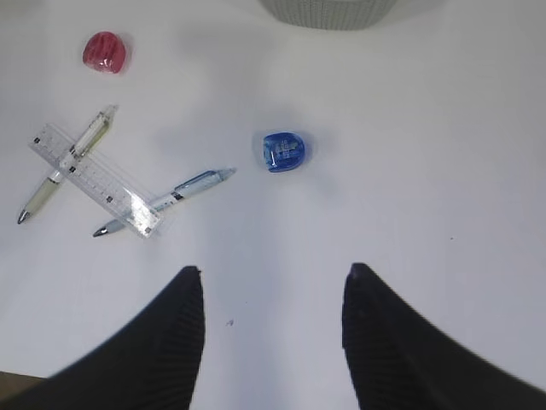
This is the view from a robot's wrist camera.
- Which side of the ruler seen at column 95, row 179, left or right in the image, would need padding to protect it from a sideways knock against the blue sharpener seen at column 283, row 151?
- right
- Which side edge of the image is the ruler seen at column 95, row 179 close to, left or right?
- left
